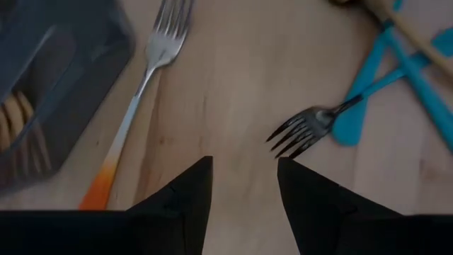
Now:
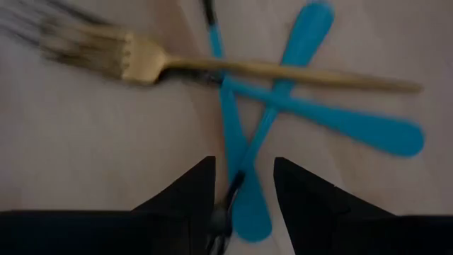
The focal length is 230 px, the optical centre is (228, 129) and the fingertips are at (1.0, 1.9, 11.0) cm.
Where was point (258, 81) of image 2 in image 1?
[408, 45]
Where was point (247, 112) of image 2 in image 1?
[384, 63]
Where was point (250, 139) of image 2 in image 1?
[375, 81]
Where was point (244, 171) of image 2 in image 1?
[363, 97]
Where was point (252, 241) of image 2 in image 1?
[340, 145]
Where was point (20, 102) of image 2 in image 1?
out of view
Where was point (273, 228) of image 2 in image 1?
[359, 141]
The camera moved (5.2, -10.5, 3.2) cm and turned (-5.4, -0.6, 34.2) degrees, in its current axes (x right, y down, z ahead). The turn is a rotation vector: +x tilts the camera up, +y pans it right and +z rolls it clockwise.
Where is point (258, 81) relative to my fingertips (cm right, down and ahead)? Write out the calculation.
Same point in image 1: (408, 45)
Lens distortion: small
Corrected for the turn = (408, 45) rotated by (5.4, 0.6, -34.2) degrees = (332, -75)
Parallax in y = -75 − 81 = -156 px
Pixels from centre = -75 − 129 = -204 px
Depth = (focal length × move down − pixels from centre × move ahead) ÷ parallax = (230 × (-10.5) − (-204) × 3.2) ÷ (-156) = (-2415 − (-652.8)) ÷ (-156) = -1762.2 ÷ (-156) = 11.3 cm
Right of the camera = (x − centre x) × depth ÷ focal length = (258 − 228) × 11.3 ÷ 230 = 1.5 cm
Down from the camera = (y − centre y) × depth ÷ focal length = (81 − 129) × 11.3 ÷ 230 = -2.4 cm
Offset = (right, down, depth) − fingertips = (1.5, -2.4, 11.3) − (1.0, 1.9, 11.0) = (0.5, -4.3, 0.3) cm
Between the fingers? no
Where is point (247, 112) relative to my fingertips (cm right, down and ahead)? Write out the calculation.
Same point in image 1: (384, 63)
Lens distortion: small
Corrected for the turn = (384, 63) rotated by (5.4, 0.6, -34.2) degrees = (321, -43)
Parallax in y = -43 − 112 = -155 px
Pixels from centre = -43 − 129 = -172 px
Depth = (focal length × move down − pixels from centre × move ahead) ÷ parallax = (230 × (-10.5) − (-172) × 3.2) ÷ (-155) = (-2415 − (-550.4)) ÷ (-155) = -1864.6 ÷ (-155) = 12.0 cm
Right of the camera = (x − centre x) × depth ÷ focal length = (247 − 228) × 12.0 ÷ 230 = 1.0 cm
Down from the camera = (y − centre y) × depth ÷ focal length = (112 − 129) × 12.0 ÷ 230 = -0.9 cm
Offset = (right, down, depth) − fingertips = (1.0, -0.9, 12.0) − (1.0, 1.9, 11.0) = (0.0, -2.8, 1.0) cm
Between the fingers? no
